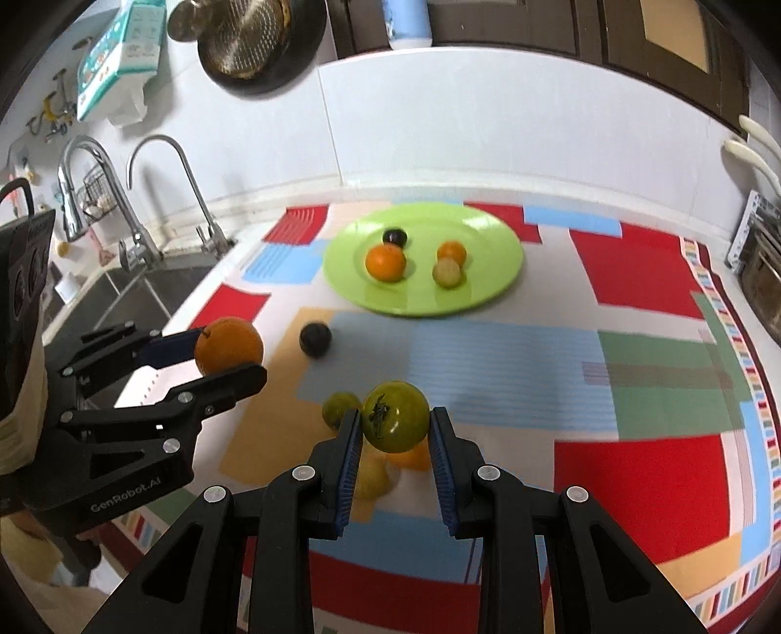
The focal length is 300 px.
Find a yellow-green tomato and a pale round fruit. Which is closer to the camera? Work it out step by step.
Yellow-green tomato: pixel (394, 421), depth: about 10.5 cm
Pale round fruit: pixel (445, 273), depth: about 27.0 cm
Comparison: 10.5 < 27.0
Answer: yellow-green tomato
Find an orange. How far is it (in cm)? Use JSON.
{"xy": [229, 342], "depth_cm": 13.1}
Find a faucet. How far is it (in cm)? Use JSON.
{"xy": [218, 245], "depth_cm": 44.3}
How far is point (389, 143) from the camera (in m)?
0.363
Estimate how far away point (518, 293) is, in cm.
27.6
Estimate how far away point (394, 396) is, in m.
0.110
